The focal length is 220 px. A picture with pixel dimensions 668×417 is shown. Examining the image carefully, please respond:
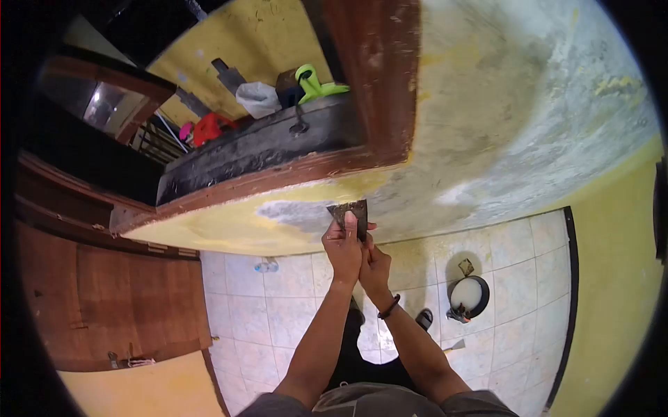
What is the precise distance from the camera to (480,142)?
18.9 cm

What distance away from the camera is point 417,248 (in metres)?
1.230

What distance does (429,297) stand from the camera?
1.143 m

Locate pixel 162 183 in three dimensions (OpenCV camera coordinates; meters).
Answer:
(-0.332, -0.049, 0.289)

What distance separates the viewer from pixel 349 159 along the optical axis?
0.226 m

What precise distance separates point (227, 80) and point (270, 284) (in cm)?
158.7

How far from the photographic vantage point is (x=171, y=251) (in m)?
1.247

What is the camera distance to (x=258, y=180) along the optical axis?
246 mm

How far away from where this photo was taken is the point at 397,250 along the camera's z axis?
49.91 inches

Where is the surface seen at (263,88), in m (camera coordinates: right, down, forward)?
(-0.601, -0.917, 1.348)

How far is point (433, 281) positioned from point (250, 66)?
1.932 metres

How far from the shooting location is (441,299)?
1.113 metres

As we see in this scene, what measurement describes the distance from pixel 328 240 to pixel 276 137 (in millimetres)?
207

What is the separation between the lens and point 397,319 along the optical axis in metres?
0.365

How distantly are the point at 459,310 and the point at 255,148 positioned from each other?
113.8 cm

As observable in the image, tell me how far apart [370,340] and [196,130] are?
2049 millimetres

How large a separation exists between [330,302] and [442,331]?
110.9 cm

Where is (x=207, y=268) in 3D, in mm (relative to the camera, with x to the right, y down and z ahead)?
(-1187, 511, 1553)
